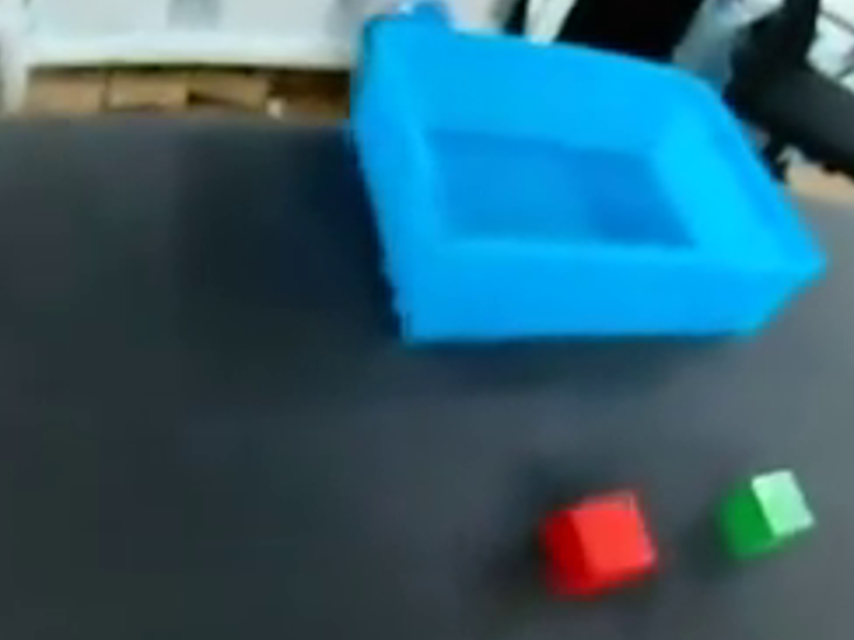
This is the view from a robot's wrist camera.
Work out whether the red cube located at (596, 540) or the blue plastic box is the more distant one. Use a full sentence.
Between the red cube located at (596, 540) and the blue plastic box, the greater distance from the camera belongs to the blue plastic box.
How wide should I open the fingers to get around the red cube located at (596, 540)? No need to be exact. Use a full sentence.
The width of the red cube located at (596, 540) is 41 millimeters.
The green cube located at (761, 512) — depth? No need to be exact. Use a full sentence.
The estimated depth of the green cube located at (761, 512) from the camera is 329 millimeters.
